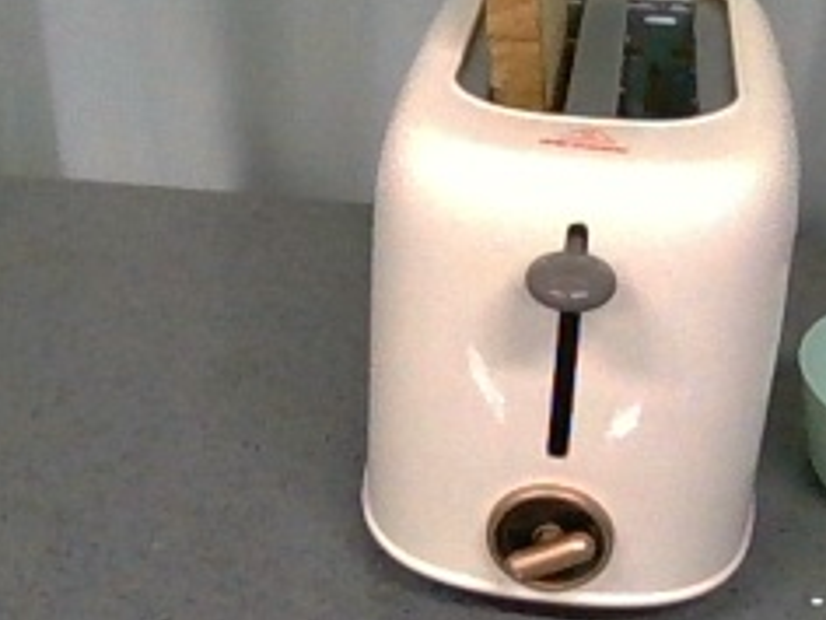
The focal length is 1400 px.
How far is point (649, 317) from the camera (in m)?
0.387
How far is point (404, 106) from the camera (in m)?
0.418
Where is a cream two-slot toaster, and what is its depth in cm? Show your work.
Pixel: (579, 260)
Edge pixels: (372, 273), (781, 295)
Size in the image = sqrt((781 - 372)^2 + (295 - 273)^2) = 410 px
Real size: about 11.9 cm
Distance from the camera = focal length * real size / size in the image = 1400 * 11.9 / 410 = 40.6 cm
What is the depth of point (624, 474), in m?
0.416
